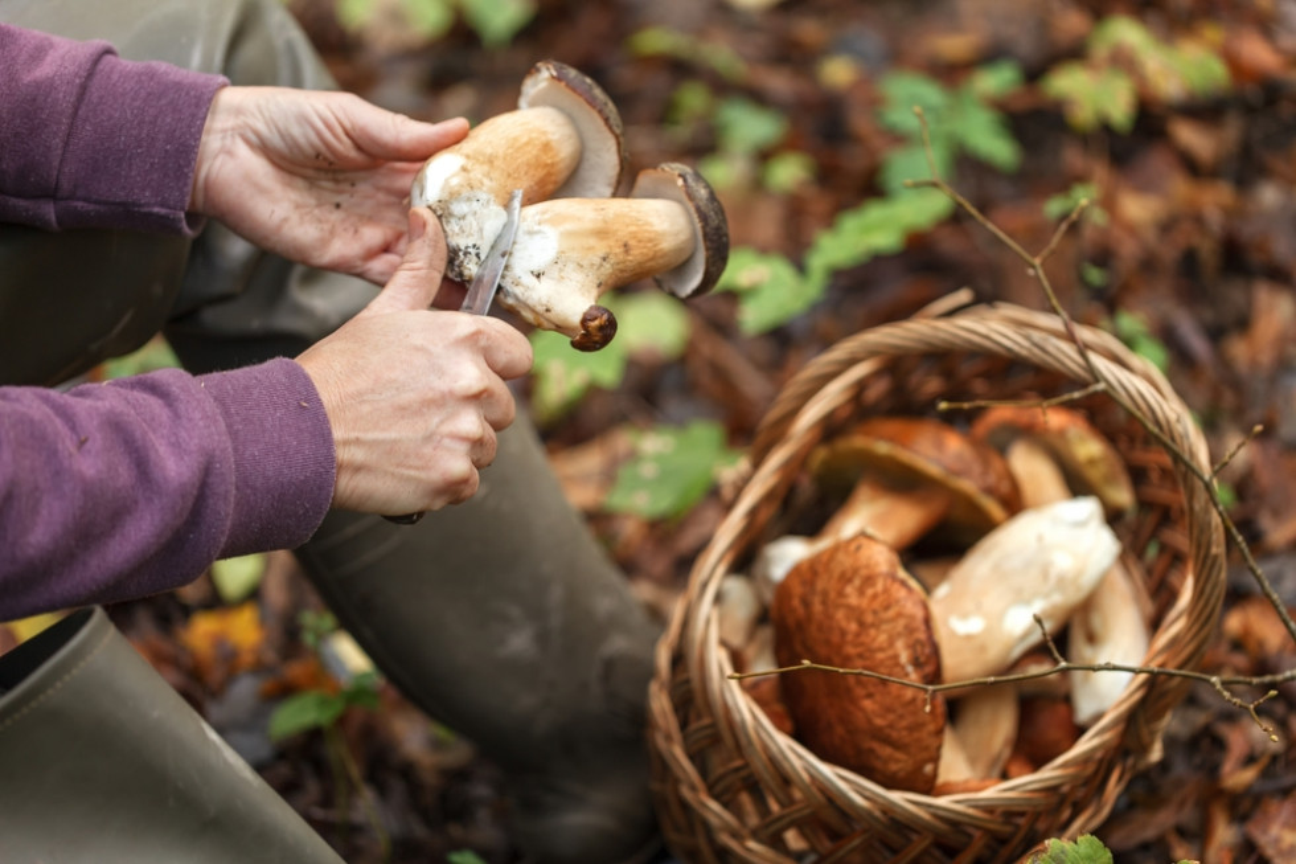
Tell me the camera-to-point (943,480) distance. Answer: 34.1 inches
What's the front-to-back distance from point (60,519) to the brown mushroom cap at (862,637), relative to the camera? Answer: 6.6 inches
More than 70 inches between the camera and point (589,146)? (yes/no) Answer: no
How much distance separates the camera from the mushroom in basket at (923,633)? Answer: 30.4 inches
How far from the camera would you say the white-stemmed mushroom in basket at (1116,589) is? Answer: 34.1 inches
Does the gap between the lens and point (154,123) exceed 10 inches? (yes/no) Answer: yes
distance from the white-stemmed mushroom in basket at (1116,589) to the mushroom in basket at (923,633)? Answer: 5.9 inches
